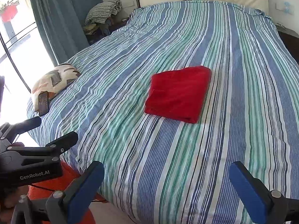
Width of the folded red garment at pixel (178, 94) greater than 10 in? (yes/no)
No.
